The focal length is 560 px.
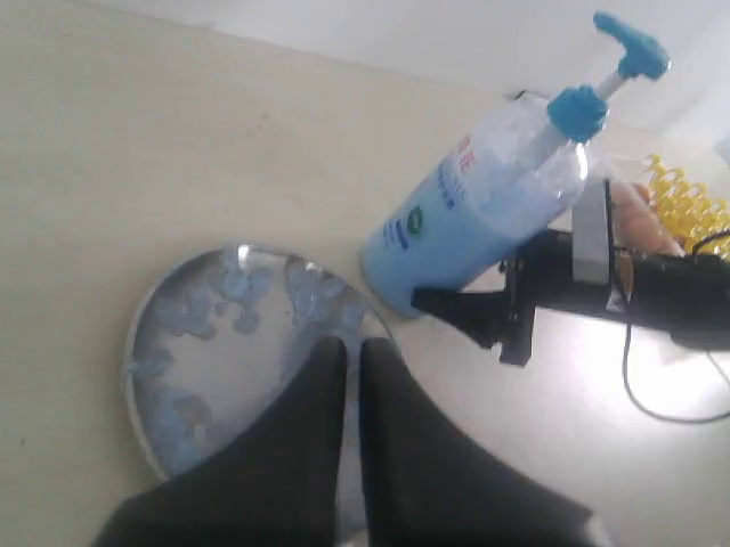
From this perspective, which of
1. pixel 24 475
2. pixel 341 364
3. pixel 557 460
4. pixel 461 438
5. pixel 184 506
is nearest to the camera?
pixel 184 506

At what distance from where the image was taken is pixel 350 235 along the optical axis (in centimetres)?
51.2

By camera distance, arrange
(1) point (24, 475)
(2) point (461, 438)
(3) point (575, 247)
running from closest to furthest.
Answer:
(2) point (461, 438) < (1) point (24, 475) < (3) point (575, 247)

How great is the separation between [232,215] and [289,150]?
124 millimetres

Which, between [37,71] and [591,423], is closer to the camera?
[37,71]

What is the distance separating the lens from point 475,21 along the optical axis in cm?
79.4

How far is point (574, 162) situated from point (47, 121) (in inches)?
14.28

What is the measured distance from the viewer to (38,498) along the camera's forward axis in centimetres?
26.2

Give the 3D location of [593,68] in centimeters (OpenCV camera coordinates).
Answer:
(43.7, -33.9, 107.2)

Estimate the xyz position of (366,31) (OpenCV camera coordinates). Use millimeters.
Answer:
(5, -273, 710)

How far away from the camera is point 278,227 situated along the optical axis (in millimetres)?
467

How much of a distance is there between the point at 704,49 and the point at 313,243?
118.4 cm

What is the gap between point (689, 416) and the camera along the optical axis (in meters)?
0.627

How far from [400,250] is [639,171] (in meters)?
0.735

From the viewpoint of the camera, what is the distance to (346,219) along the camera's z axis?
0.525 m

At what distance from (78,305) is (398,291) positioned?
22.6 cm

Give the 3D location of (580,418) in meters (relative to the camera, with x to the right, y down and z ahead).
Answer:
(0.199, 0.157, 0.520)

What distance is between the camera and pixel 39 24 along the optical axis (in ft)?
1.544

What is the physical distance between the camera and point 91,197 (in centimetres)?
38.7

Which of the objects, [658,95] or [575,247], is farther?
[658,95]

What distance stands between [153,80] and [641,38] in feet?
1.298

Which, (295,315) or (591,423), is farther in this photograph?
(591,423)

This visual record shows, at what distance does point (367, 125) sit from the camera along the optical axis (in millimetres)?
663
